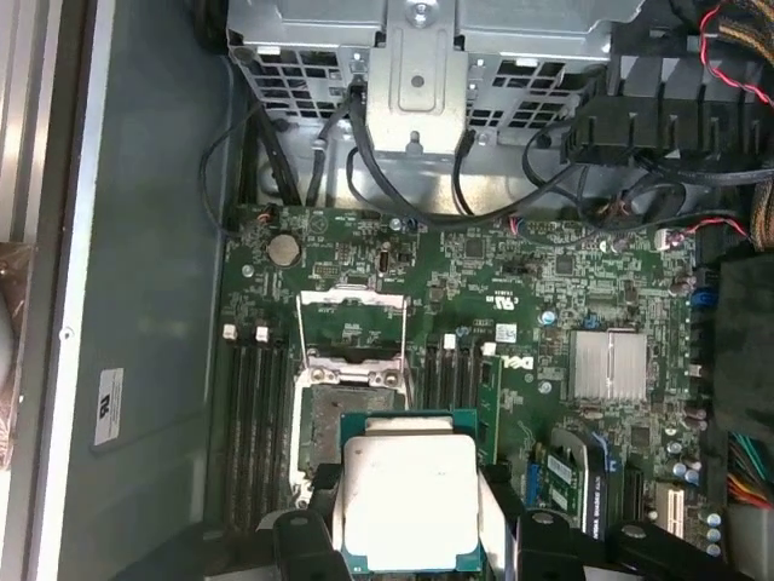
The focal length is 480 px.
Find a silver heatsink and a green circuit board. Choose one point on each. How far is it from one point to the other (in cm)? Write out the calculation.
Silver heatsink: pixel (608, 368), depth ≈ 29.3 cm
Green circuit board: pixel (498, 301), depth ≈ 30.7 cm
Difference in the image plane ≈ 7.6 cm
Depth difference = 30.7 - 29.3 = 1.4 cm
Distance = √(difference in the image plane² + depth difference²) = √(7.6² + 1.4²) = 7.7 cm
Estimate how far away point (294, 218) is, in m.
0.314
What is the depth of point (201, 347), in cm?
29.1
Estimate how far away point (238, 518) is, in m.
0.300
